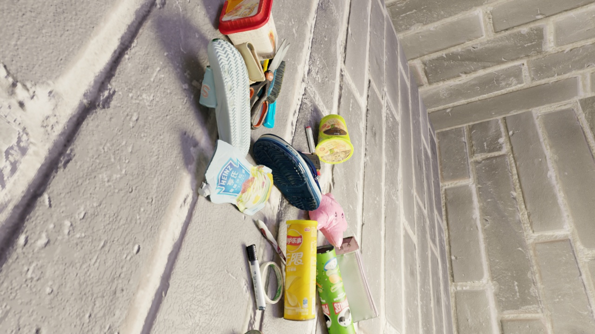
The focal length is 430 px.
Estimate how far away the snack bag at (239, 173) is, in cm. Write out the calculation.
Edge pixels: (207, 167), (271, 191)
True size across the view ≈ 13.2 cm
Size in the image = sqrt((271 - 207)^2 + (191 - 167)^2) = 68 px
Distance = focal length * true size / size in the image = 430 * 13.2 / 68 = 83.5 cm
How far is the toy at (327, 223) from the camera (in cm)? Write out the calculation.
Edge pixels: (309, 210), (338, 247)
True size across the view ≈ 12.7 cm
Size in the image = sqrt((338 - 309)^2 + (247 - 210)^2) = 47 px
Distance = focal length * true size / size in the image = 430 * 12.7 / 47 = 116.2 cm
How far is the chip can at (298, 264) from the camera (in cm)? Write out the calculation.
Edge pixels: (301, 219), (299, 320)
True size across the view ≈ 22.2 cm
Size in the image = sqrt((301 - 299)^2 + (320 - 219)^2) = 101 px
Distance = focal length * true size / size in the image = 430 * 22.2 / 101 = 94.5 cm
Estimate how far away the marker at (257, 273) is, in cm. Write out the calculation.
Edge pixels: (250, 245), (262, 310)
True size across the view ≈ 13.2 cm
Size in the image = sqrt((262 - 250)^2 + (310 - 245)^2) = 66 px
Distance = focal length * true size / size in the image = 430 * 13.2 / 66 = 86.0 cm
